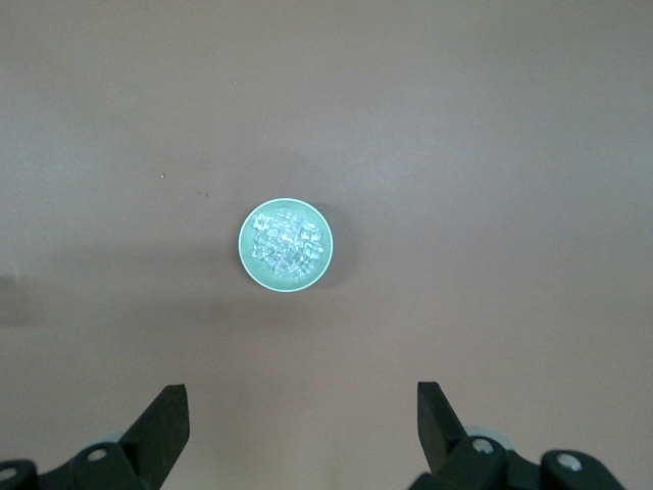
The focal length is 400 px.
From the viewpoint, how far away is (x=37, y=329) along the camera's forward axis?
2.036 ft

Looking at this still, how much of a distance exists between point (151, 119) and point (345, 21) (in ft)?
1.05

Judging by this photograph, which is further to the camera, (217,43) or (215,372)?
(215,372)

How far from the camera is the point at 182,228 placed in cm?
60.7

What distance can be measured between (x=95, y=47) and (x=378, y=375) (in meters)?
0.66

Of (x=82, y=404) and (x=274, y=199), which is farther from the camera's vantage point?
(x=82, y=404)

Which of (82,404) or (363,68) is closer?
(363,68)

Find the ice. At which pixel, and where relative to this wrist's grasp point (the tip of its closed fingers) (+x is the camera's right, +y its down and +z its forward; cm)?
(288,243), offset (-4.9, -6.4, 42.4)

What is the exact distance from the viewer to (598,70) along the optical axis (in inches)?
23.28

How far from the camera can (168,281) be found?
61.6 cm

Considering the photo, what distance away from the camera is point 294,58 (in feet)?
1.90

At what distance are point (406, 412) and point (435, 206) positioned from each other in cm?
34.2

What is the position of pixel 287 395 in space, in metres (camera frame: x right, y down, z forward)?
(-0.068, 0.243, 0.642)

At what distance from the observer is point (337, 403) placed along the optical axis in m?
0.65

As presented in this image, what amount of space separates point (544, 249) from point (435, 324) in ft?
0.69

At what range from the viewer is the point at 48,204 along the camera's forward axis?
1.962 ft

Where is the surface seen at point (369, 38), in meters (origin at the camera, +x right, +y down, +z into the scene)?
(0.060, -0.307, 0.578)

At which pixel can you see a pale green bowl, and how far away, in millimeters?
(249,246), 582 millimeters

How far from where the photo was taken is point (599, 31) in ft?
1.92
